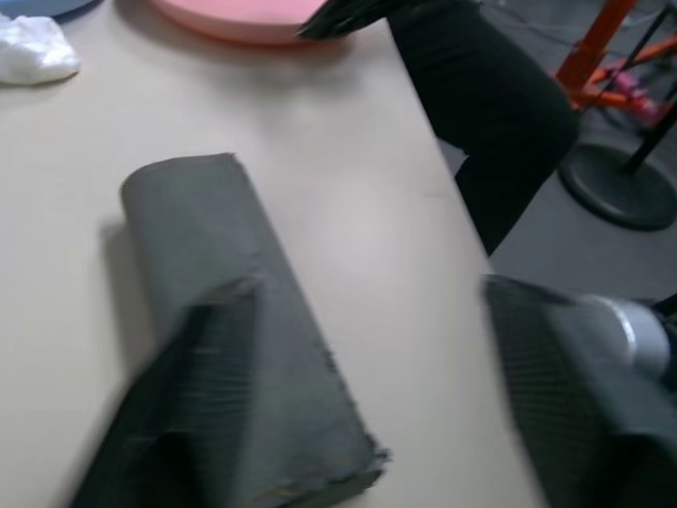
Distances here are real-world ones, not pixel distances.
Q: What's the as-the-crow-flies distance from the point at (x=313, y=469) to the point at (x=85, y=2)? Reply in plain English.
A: About 37.3 cm apart.
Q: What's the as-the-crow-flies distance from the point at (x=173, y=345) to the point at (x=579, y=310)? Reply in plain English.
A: About 6.6 cm apart.
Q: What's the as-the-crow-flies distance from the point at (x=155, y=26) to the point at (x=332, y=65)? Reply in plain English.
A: About 13.9 cm apart.
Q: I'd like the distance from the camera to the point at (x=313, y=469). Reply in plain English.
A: About 13.6 cm.
